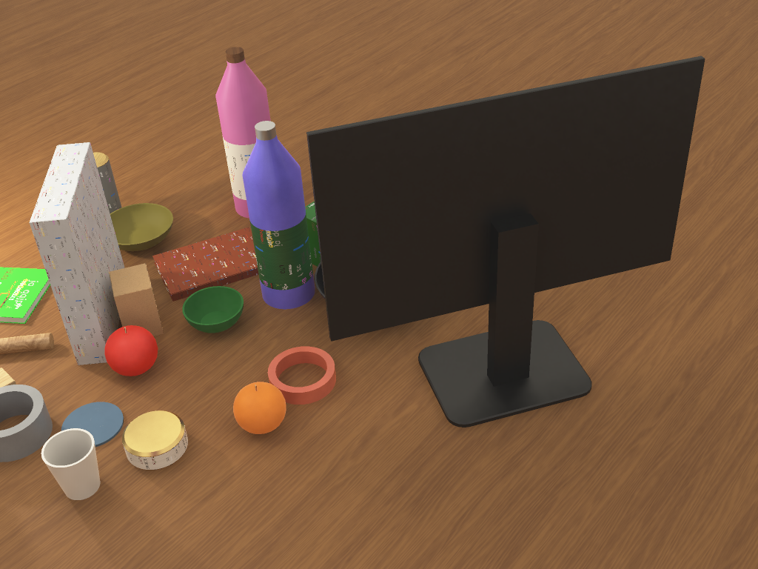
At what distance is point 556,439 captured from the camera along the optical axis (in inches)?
50.65

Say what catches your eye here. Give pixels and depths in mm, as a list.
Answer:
- box (78, 249): 1337 mm
- coaster (96, 421): 1354 mm

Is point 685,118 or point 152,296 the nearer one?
point 685,118

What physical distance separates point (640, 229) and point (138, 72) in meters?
1.414

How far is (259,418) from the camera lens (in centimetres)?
128.1

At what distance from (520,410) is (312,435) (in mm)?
292

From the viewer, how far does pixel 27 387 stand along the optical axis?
53.23 inches

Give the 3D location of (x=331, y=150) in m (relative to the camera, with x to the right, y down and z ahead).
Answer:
(-0.055, -0.153, 1.081)

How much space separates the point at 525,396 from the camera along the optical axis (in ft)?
4.398

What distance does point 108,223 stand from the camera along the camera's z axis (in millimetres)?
1524

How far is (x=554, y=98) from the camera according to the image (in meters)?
1.129

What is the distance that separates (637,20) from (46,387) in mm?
1681

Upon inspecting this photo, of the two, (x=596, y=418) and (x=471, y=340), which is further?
(x=471, y=340)

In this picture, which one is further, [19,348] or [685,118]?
[19,348]

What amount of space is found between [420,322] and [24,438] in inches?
23.76

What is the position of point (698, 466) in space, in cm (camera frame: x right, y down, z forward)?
(41.8, 23.8, 123.8)

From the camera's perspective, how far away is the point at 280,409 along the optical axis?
129.8cm

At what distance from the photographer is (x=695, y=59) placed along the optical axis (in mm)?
1157
